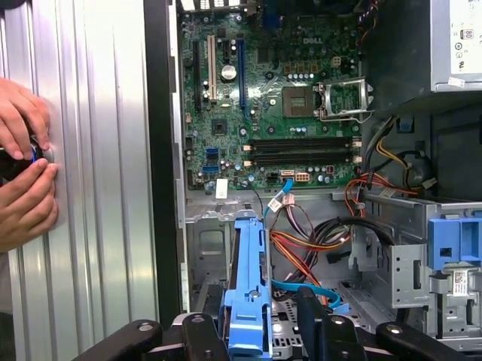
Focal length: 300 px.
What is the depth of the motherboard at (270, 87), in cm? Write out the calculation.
Physical size ≈ 23.0 cm
Endpoints: (269, 21), (273, 187)
Size in the image = sqrt((273 - 269)^2 + (187 - 21)^2) = 166 px
Depth = focal length * physical size / size in the image = 300 * 23.0 / 166 = 41.6 cm
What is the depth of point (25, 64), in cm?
42.0
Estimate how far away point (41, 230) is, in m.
0.42
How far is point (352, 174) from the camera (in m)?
0.42
